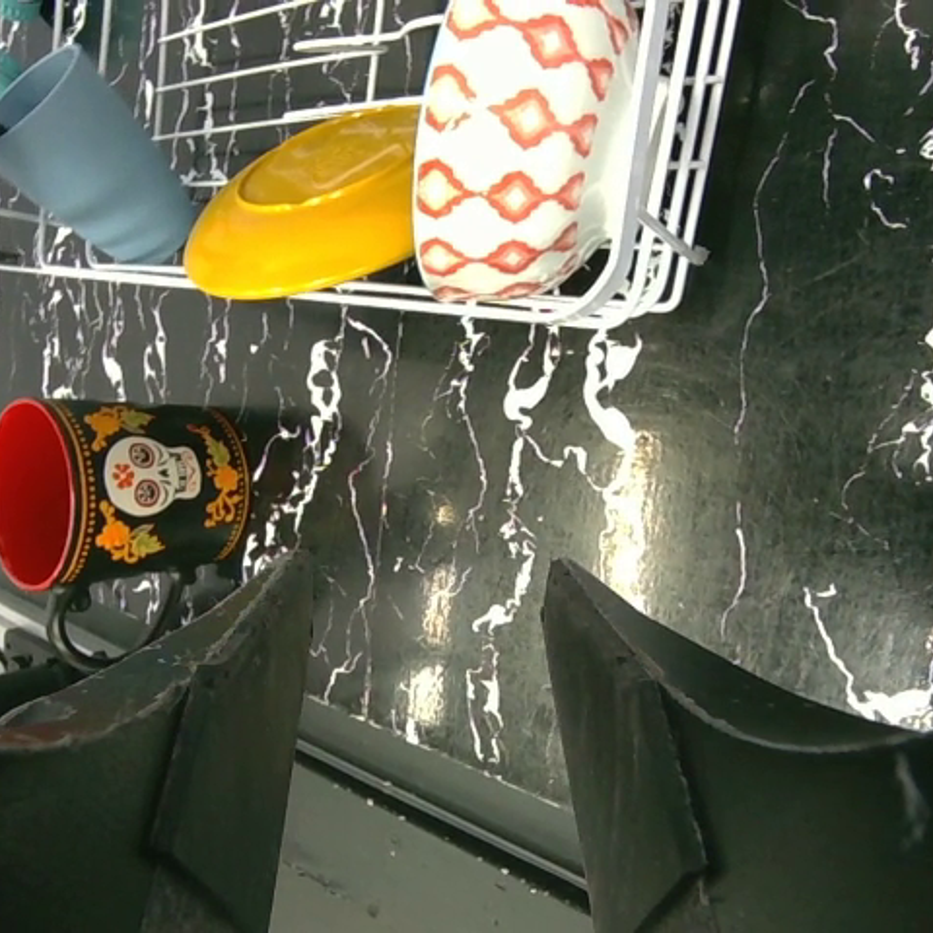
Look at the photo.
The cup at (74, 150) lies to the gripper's left.
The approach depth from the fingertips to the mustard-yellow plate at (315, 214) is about 161 mm.
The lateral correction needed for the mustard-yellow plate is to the left.
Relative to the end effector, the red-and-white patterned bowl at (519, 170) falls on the right.
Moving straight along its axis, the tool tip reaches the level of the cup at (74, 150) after 298 mm.
